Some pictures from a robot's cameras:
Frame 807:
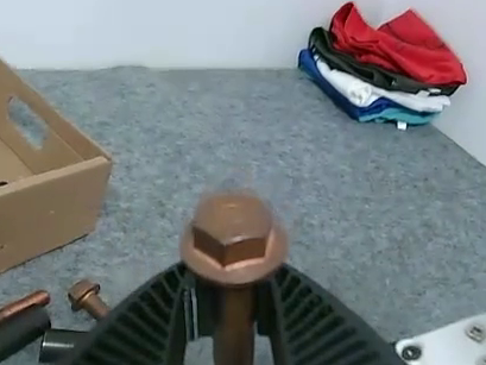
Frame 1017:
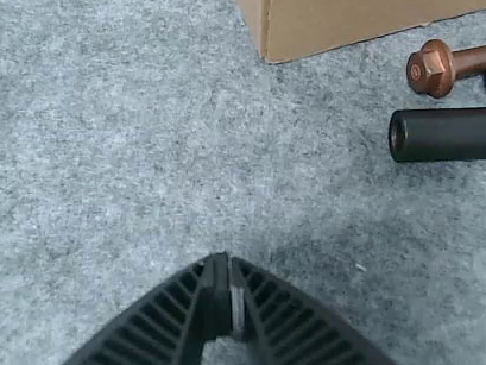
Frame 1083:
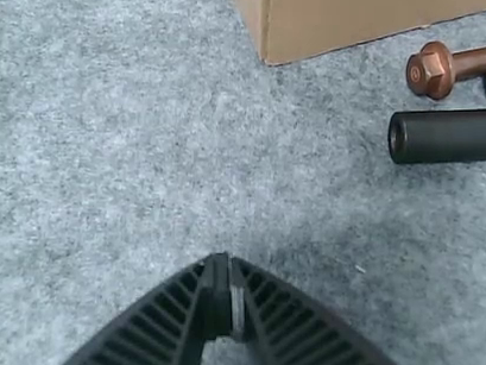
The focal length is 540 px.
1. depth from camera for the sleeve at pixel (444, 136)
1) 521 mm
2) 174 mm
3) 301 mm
2
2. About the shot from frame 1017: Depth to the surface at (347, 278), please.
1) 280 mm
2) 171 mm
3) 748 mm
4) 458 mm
2
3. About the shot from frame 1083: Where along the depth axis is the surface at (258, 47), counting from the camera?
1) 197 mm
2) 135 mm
1
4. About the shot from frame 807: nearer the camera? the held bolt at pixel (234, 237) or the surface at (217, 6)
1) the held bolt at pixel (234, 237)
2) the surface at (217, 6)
1
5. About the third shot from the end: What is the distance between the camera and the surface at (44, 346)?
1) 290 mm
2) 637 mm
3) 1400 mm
1
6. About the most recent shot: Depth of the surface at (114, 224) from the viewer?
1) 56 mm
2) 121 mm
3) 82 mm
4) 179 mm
4
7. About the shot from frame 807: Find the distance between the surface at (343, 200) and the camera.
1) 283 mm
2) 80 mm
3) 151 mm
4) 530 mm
4
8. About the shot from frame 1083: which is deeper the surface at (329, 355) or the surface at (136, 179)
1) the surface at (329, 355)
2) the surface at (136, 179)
2
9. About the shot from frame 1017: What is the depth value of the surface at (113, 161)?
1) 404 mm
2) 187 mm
2
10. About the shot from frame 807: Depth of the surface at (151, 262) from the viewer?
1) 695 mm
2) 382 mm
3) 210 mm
2
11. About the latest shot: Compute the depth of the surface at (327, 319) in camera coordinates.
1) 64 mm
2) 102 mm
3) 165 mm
2
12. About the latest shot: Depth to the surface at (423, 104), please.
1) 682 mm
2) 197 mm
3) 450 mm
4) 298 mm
2
